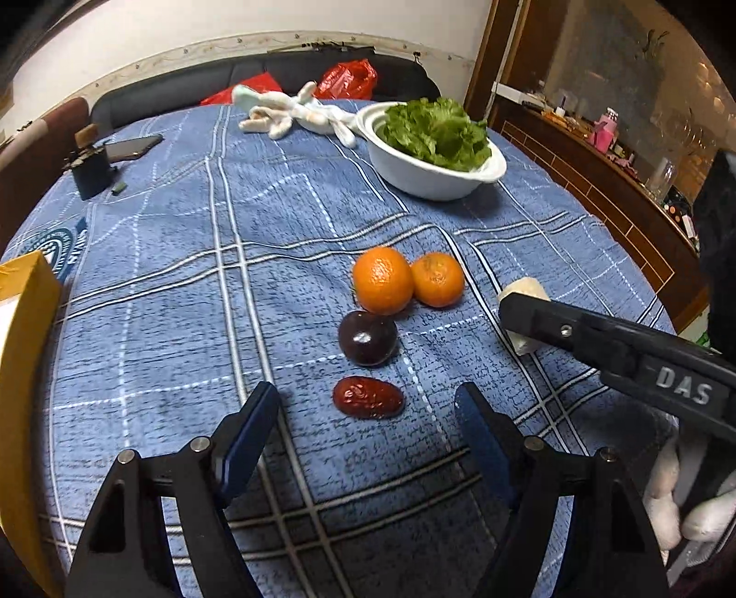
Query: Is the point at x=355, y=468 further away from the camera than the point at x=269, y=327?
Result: no
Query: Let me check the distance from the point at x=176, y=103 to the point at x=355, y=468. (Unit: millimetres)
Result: 1478 millimeters
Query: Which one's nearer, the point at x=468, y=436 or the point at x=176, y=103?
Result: the point at x=468, y=436
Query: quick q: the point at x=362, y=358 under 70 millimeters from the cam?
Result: no
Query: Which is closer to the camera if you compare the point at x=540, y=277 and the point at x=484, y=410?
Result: the point at x=484, y=410
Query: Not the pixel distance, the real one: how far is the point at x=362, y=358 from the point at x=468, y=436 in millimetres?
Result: 60 millimeters
